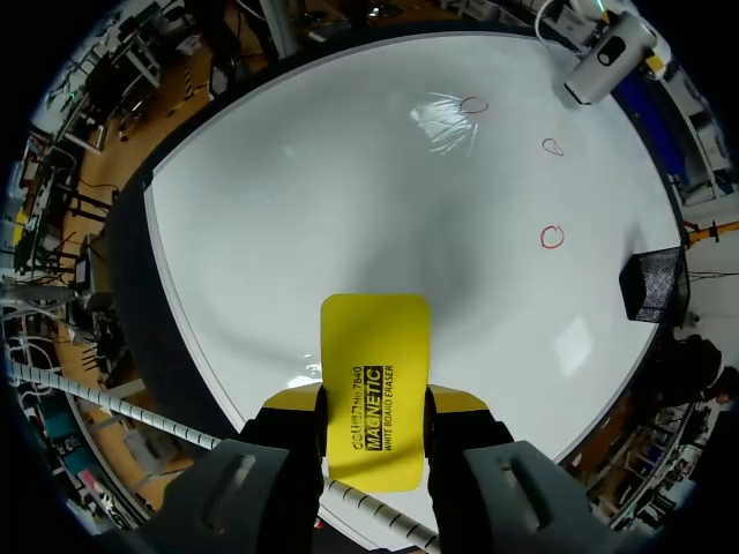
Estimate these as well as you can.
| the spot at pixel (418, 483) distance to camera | 8.5 cm |
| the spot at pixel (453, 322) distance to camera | 18.6 cm |
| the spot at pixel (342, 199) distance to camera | 18.9 cm |
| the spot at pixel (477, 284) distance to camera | 18.8 cm |
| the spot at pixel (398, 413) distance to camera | 9.1 cm |
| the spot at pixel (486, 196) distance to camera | 19.1 cm |
